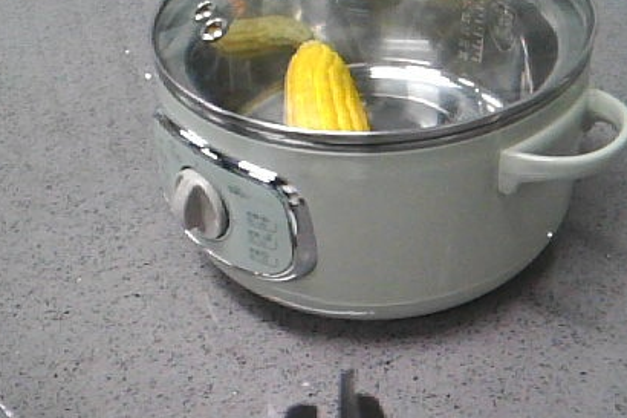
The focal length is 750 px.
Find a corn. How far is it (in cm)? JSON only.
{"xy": [323, 101], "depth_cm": 43.7}
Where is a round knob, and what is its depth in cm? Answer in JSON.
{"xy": [198, 202], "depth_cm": 38.3}
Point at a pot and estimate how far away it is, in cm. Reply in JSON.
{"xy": [354, 221], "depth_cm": 35.8}
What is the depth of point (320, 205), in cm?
35.5
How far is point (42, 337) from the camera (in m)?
0.44
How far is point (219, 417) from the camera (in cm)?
39.7
